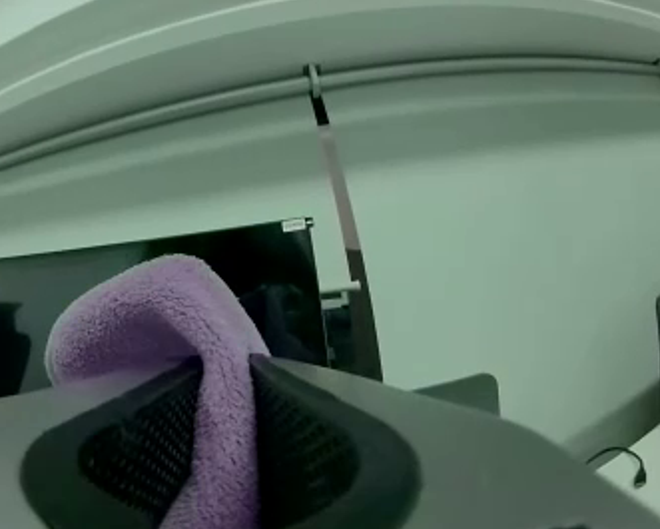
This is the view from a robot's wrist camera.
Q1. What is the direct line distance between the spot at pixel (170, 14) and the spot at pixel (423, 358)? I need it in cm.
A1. 116.8

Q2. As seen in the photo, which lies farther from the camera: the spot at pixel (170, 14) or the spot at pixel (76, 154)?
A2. spot at pixel (76, 154)

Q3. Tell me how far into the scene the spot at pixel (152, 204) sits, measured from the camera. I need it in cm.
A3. 72.6

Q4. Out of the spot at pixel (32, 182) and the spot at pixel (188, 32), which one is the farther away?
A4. spot at pixel (32, 182)

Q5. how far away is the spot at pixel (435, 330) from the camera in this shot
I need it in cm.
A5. 73.0

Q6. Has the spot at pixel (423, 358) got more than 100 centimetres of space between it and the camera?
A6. No

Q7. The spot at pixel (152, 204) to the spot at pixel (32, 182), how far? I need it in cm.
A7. 54.7

